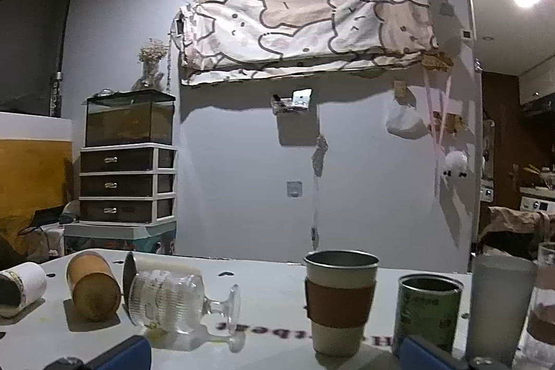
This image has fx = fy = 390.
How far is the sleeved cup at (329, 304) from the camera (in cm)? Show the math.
Real size: about 6.9 cm
Opposite edges: (306, 304), (372, 304)
Size in the image = 372 - 306 = 66 px
Distance = focal length * real size / size in the image = 390 * 6.9 / 66 = 40.8 cm
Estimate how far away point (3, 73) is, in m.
1.149
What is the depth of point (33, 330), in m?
0.416
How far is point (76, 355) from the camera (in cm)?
37.0
